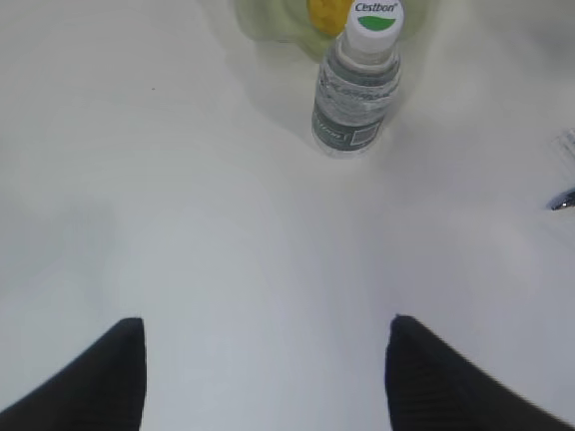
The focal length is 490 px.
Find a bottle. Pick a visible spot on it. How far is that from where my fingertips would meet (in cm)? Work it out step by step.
Where the fingertips would meet: pixel (266, 353), depth ≈ 12.0 cm
Bottle: pixel (358, 79), depth ≈ 33.0 cm
Ahead = object depth − fingertip depth = 33.0 − 12.0 = 21.0 cm
Right of the fingertips ≈ 6.6 cm
Down from the fingertips ≈ -12.9 cm
Total distance = √(ahead² + right² + down²) = √(21.0² + 6.6² + (-12.9)²) = 25.5 cm
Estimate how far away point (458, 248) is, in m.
0.434
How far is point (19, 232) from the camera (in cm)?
46.4
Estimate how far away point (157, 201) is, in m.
0.462
